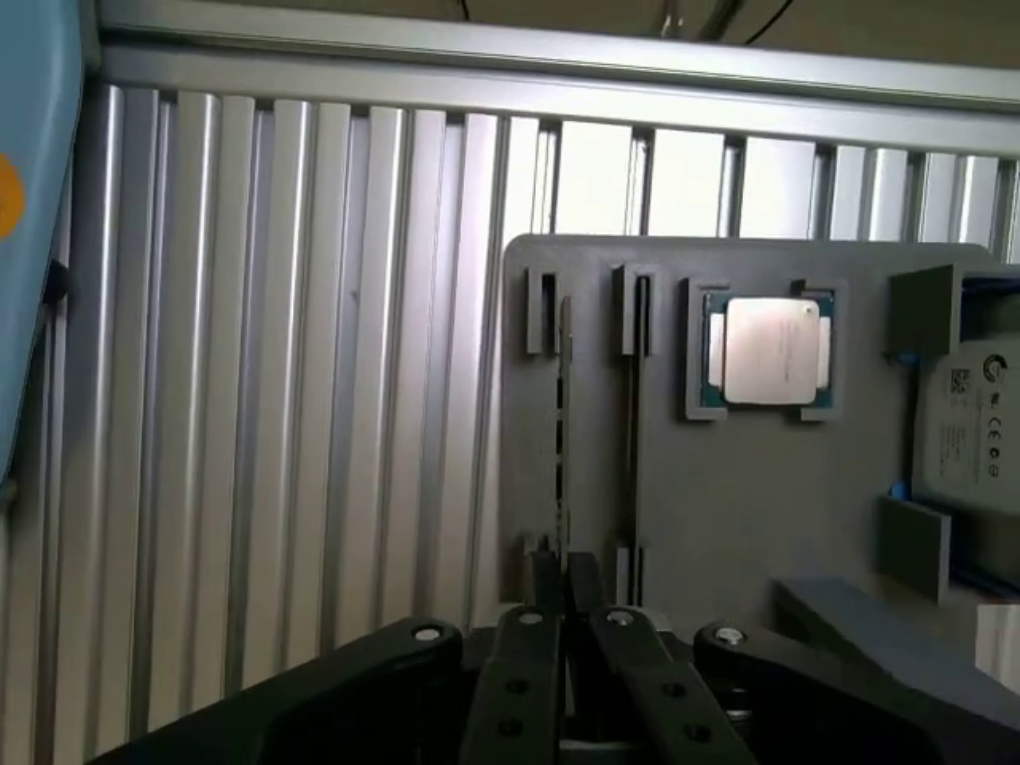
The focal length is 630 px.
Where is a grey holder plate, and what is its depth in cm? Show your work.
Position in the image: (756, 498)
Endpoints: (502, 431), (907, 441)
Apparent size = √((907 − 502)² + (441 − 431)²) = 405 px
Real size ≈ 17.2 cm
Depth = focal length × real size ÷ apparent size = 630 × 17.2 ÷ 405 = 26.8 cm
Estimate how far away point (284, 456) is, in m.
0.265
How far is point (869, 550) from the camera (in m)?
0.265
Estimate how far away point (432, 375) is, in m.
0.268
